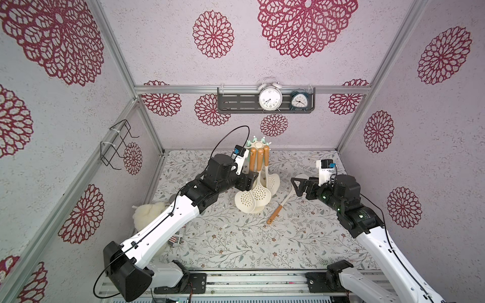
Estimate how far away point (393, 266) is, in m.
0.43
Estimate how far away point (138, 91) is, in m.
0.94
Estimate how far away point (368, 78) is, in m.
0.93
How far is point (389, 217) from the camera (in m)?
0.87
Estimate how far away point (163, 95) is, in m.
0.98
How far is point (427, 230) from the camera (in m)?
0.69
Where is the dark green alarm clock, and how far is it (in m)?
(300, 101), 0.915 m
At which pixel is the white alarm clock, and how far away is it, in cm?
(270, 97), 88.9 cm
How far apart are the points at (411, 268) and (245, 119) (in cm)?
93.1
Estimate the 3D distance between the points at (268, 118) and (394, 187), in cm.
70.4
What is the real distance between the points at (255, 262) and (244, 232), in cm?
13.9
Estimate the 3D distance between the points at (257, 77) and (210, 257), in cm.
86.8
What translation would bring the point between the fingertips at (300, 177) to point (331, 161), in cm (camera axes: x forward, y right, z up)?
-10.8, 7.0, 6.1
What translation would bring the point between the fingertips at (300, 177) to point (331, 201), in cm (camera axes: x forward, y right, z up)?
-14.4, 5.3, -6.8
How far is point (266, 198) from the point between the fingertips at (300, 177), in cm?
21.8
